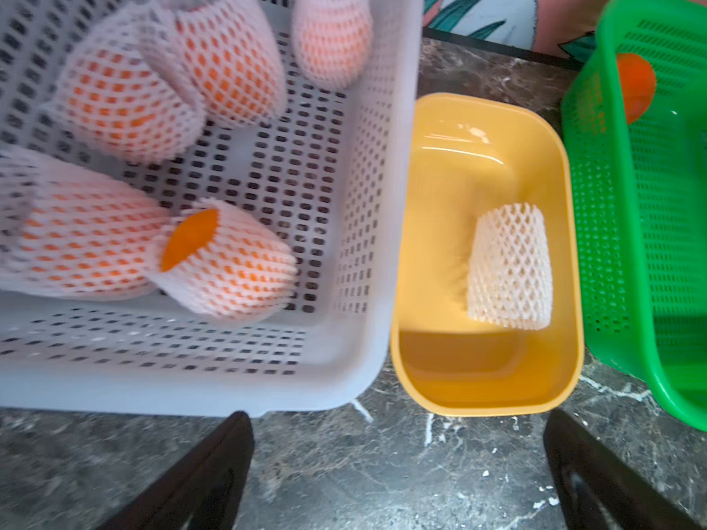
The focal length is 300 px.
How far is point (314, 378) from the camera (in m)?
0.169
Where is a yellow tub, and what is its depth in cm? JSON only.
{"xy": [438, 115], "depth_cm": 27.6}
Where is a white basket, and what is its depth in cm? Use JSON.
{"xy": [381, 228], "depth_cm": 18.8}
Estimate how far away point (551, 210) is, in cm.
28.6
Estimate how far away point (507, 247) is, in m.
0.255
